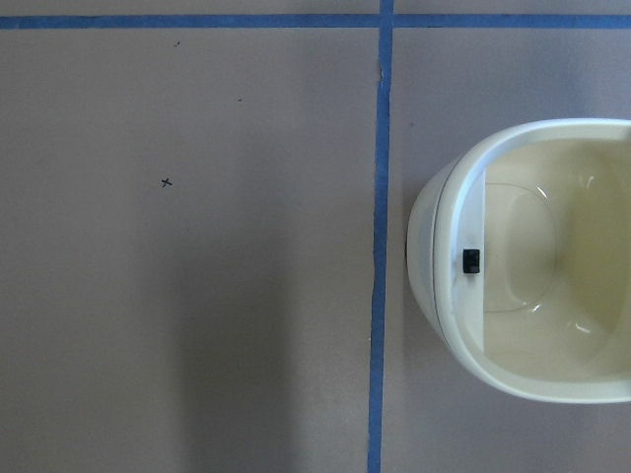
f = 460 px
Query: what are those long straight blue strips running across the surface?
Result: they look like strips of blue tape.
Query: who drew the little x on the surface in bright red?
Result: the x isn't red, it's dark
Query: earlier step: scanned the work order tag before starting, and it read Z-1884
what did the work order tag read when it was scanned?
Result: it read Z-1884
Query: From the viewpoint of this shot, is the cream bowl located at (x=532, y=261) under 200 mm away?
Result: no
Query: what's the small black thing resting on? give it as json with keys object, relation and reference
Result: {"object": "small black block", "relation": "on", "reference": "flat white ledge at the left side of the cream container"}
